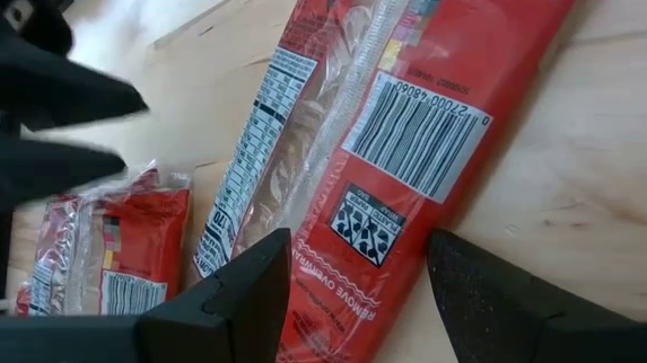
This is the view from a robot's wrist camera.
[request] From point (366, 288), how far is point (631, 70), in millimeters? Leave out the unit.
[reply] 89
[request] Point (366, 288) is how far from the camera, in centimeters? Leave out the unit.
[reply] 11.3
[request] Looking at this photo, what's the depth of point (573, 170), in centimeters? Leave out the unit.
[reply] 9.2
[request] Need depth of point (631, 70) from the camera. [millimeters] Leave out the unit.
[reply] 86
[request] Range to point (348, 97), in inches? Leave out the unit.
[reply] 5.0
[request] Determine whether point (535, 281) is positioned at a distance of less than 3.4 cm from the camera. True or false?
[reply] False.
